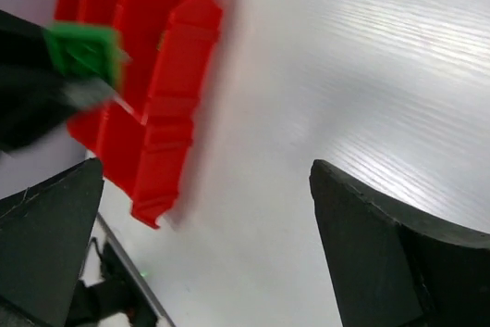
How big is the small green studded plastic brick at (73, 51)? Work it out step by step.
Physical span ≈ 4.2 cm
Edge pixels: (48, 48), (119, 58)
Span in pixels = √((119 − 48)² + (58 − 48)²) = 72 px
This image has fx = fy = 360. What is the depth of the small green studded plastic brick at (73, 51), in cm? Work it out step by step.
Depth = focal length × physical span / span in pixels = 360 × 4.2 / 72 = 21.0 cm
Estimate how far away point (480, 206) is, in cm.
25.9
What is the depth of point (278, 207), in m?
0.399
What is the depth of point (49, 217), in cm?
10.3
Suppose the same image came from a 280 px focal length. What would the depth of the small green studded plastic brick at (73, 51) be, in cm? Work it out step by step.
Depth = focal length × physical span / span in pixels = 280 × 4.2 / 72 = 16.3 cm
